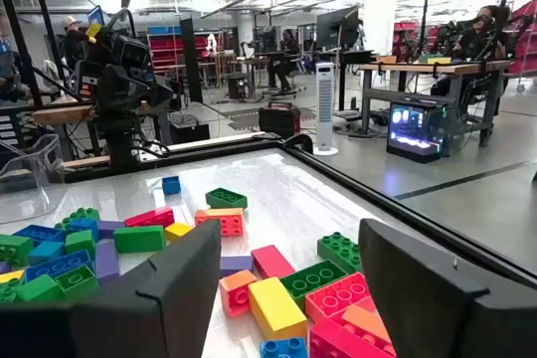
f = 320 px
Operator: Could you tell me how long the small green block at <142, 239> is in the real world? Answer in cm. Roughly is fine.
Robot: 6 cm.
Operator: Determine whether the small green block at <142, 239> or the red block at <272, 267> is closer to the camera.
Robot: The red block.
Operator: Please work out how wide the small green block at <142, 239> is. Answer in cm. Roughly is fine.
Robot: 3 cm.
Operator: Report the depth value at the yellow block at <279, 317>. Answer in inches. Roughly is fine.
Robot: 10 in.
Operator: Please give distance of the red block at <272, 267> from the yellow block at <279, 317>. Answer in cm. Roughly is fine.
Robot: 8 cm.
